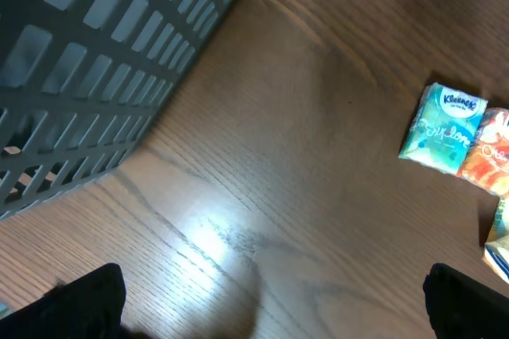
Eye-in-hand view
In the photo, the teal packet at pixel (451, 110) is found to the right of the gripper.
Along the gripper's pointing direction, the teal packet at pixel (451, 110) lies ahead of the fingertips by 207 millimeters.
